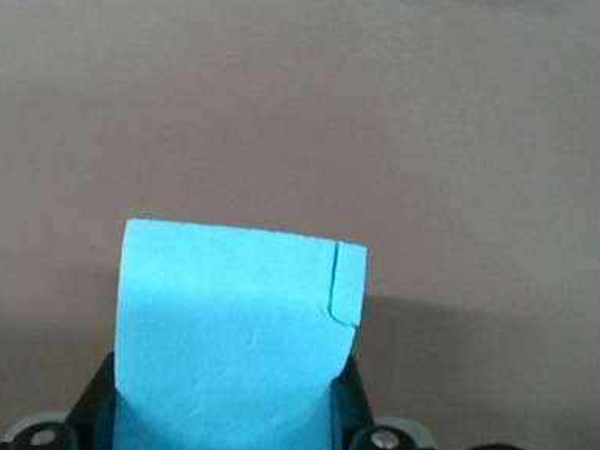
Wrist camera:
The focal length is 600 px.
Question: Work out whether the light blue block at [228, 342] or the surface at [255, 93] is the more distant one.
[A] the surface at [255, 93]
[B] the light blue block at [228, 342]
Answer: A

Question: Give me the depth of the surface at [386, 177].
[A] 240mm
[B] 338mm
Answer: A

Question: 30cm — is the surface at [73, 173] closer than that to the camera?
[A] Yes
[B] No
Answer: A

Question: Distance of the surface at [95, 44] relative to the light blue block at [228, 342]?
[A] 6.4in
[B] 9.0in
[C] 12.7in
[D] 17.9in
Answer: A

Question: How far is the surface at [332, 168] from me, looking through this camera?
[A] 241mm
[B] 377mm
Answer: A

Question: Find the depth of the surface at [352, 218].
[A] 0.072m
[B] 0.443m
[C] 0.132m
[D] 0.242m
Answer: D

